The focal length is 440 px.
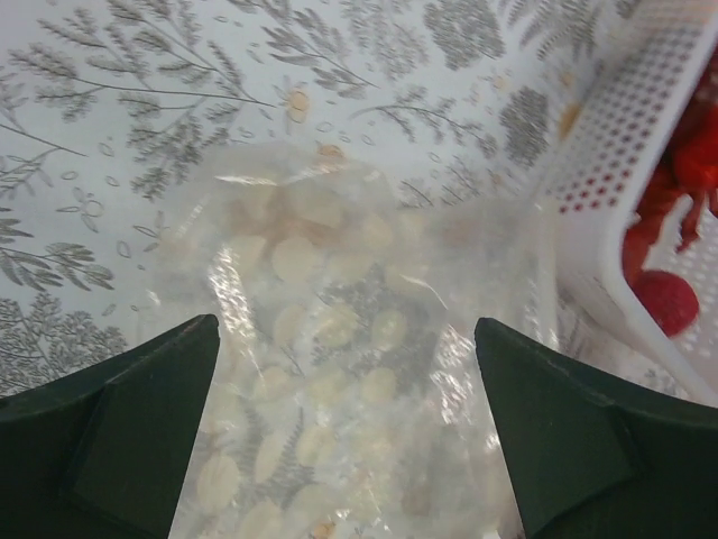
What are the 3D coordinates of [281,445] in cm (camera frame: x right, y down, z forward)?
(-4.5, 11.0, 28.2)

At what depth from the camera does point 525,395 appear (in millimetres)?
108

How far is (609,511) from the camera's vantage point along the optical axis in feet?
0.24

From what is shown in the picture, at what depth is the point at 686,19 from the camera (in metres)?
0.29

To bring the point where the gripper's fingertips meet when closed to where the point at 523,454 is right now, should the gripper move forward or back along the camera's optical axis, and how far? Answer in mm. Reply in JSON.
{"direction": "back", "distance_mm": 40}

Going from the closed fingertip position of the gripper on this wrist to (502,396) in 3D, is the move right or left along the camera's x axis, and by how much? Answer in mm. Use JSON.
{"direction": "right", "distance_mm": 44}

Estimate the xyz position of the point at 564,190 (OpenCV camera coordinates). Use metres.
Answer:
(0.154, -0.060, 0.314)

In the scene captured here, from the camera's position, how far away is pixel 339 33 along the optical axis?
0.861 feet

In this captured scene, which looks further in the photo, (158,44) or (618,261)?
(618,261)

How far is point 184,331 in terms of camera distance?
0.406 feet

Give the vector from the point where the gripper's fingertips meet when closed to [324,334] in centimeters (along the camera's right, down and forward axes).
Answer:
(-1.5, 2.1, 13.7)

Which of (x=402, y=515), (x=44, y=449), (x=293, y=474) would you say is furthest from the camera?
(x=402, y=515)

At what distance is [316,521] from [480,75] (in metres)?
0.34

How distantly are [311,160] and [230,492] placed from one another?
21.0cm

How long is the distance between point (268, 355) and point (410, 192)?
14.4 cm

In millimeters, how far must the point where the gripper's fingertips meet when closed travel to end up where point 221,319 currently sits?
126

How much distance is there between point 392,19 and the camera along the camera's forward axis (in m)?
0.28

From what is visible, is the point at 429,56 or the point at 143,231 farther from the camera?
the point at 429,56

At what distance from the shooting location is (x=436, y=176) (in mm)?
313

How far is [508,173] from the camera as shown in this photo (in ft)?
1.14

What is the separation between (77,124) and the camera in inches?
8.11

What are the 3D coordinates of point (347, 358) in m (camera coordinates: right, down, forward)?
(-0.002, 0.057, 0.297)

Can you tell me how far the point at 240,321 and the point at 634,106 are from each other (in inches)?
11.39

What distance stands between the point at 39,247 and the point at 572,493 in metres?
0.23

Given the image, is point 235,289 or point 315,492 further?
point 315,492

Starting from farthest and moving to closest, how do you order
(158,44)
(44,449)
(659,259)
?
(659,259)
(158,44)
(44,449)

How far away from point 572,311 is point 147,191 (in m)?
0.37
